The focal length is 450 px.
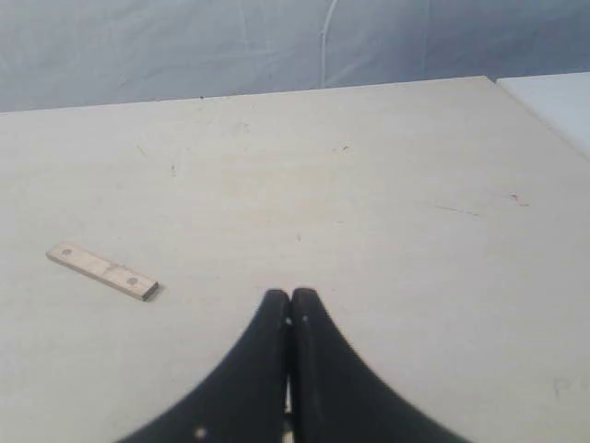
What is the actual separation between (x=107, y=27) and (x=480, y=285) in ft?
1.92

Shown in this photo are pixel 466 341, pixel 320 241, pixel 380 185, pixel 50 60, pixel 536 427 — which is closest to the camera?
pixel 536 427

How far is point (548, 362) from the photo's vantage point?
0.29 m

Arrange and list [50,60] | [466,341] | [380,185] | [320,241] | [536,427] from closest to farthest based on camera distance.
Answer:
1. [536,427]
2. [466,341]
3. [320,241]
4. [380,185]
5. [50,60]

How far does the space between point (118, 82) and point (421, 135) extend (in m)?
0.46

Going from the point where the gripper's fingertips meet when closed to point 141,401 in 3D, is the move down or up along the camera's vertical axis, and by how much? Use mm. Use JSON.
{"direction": "down", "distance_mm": 85}

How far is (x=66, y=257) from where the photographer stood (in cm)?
36.4

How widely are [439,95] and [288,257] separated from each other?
0.34 m

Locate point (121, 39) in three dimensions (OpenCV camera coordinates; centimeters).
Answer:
(-24.5, -23.3, 65.1)

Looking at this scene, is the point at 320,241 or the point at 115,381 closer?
the point at 115,381

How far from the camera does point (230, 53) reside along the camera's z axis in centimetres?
68.7

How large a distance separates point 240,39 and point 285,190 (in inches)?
13.28

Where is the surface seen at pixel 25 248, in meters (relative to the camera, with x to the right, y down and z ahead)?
(-0.222, 0.038, 0.379)

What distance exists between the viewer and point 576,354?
29.3 cm

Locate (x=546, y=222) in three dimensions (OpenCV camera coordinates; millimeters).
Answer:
(214, 17, 389)

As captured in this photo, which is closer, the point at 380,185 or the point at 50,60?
the point at 380,185

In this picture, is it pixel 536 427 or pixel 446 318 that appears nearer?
pixel 536 427

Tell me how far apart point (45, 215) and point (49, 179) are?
63 millimetres

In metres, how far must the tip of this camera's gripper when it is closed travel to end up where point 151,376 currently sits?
0.20

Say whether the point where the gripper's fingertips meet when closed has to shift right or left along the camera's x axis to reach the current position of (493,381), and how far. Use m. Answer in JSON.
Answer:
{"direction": "right", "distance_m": 0.122}

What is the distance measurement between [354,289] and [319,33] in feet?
1.54

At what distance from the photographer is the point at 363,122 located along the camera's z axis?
0.54 meters

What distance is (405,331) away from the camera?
30.8 centimetres

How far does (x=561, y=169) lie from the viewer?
0.45m

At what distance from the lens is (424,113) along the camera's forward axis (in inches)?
21.61

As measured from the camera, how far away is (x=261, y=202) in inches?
16.64

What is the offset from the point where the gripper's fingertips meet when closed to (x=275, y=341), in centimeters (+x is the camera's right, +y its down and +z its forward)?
(-0.3, -0.5, -3.1)
